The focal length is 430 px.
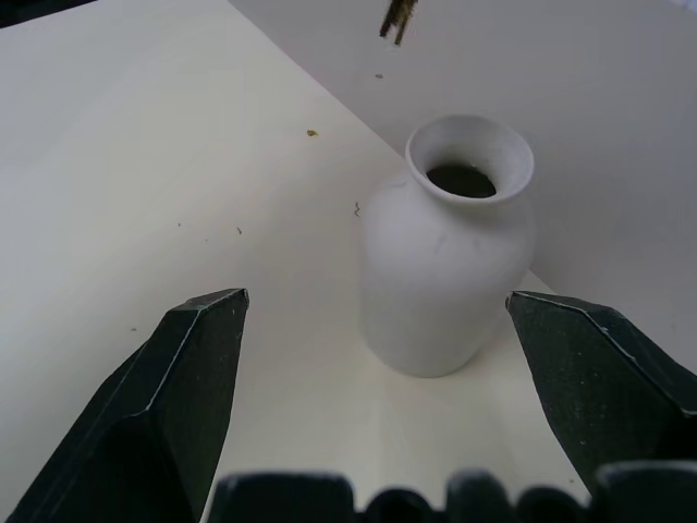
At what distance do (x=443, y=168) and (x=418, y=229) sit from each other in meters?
0.030

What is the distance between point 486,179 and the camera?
185 millimetres

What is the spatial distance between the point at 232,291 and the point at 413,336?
141 mm

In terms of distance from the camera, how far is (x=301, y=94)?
41.5cm

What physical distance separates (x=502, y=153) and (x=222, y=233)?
21.0 centimetres

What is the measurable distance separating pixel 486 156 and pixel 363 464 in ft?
0.559

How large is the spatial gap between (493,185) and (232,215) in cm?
20.6

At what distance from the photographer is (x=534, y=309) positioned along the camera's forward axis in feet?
0.303

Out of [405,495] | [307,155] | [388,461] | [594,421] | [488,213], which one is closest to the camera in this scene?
[405,495]

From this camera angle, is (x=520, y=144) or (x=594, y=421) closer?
(x=594, y=421)

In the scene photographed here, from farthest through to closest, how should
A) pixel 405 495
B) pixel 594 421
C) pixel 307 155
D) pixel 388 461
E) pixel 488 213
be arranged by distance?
pixel 307 155
pixel 388 461
pixel 488 213
pixel 594 421
pixel 405 495

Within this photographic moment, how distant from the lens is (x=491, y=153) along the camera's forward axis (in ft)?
0.585

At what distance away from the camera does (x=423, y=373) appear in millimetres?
254

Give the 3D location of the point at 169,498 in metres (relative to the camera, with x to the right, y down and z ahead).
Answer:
(-0.026, 0.036, 0.064)

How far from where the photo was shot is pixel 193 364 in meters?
0.069

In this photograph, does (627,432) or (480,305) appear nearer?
(627,432)

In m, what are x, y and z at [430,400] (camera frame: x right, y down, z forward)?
(0.051, 0.082, 0.253)

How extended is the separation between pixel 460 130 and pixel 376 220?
53mm

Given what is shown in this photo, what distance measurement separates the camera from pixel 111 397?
2.37 inches

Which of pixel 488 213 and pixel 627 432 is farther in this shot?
pixel 488 213

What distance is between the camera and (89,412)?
5.9 cm

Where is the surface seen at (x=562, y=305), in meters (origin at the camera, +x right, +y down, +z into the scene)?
(0.042, 0.009, 0.082)

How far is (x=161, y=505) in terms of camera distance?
0.207 feet
